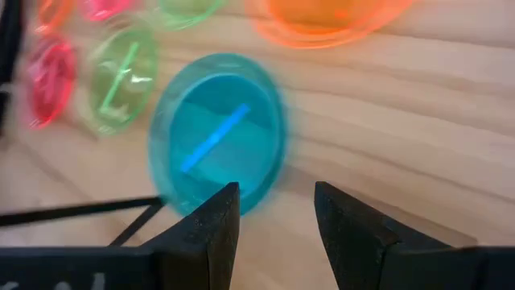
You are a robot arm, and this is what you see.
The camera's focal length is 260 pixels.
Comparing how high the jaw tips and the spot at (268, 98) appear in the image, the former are lower.
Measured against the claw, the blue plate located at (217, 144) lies left.
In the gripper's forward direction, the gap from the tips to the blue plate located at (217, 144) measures 142mm.
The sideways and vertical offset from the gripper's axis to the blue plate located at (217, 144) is 47mm to the left and 32mm down.
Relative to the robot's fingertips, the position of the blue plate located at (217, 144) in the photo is higher.
